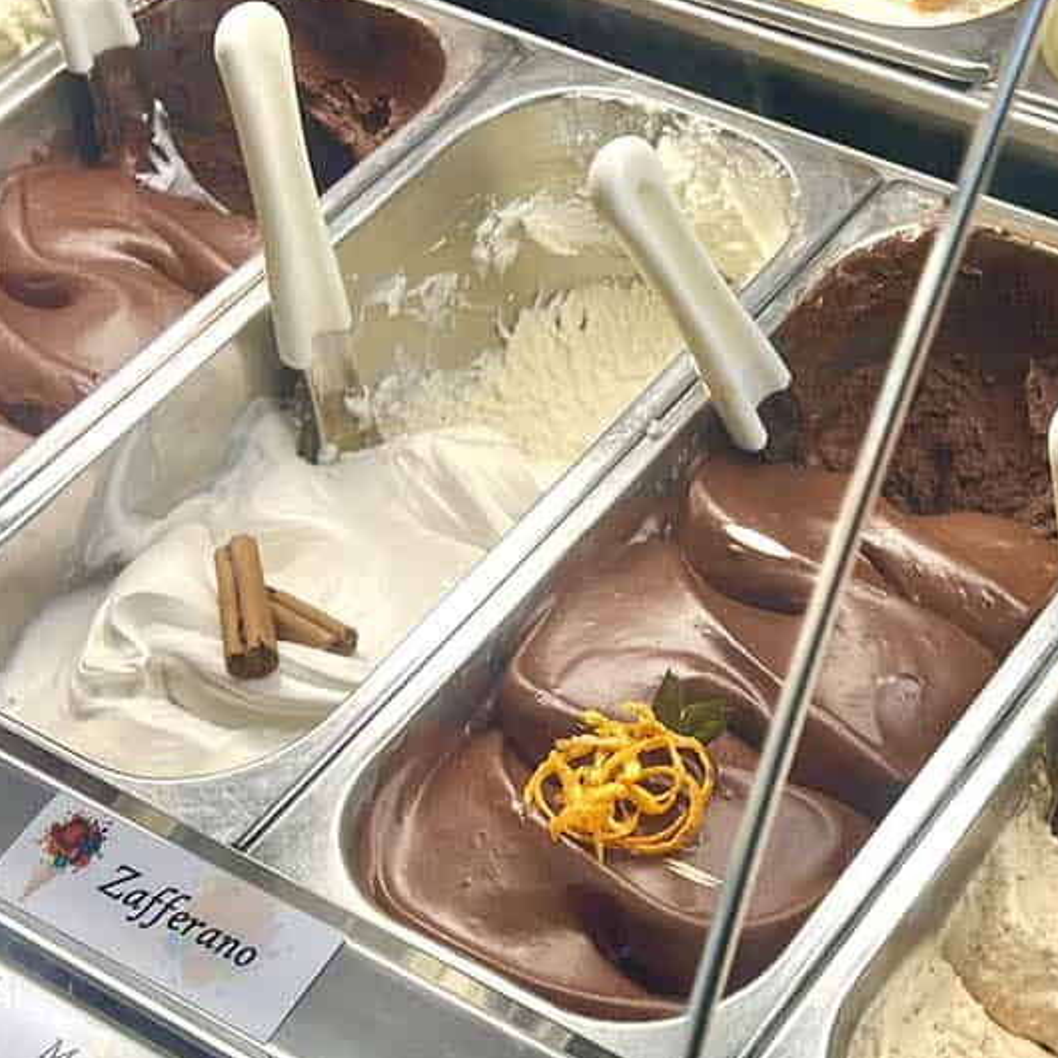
Distance of the spot at pixel 510,324 from the lens in cm? Number only. 111.0
Distance of the orange zest garnish located at 623,785 from the lens in cm? Number only. 90.3
Distance of the spot at pixel 378,26 from the lens in cm? Number only. 116.4
Distance of the spot at pixel 466,1011 from the lens in cm? Number only. 83.1
Distance of the spot at pixel 458,28 from the lens in cm? Number only. 115.4
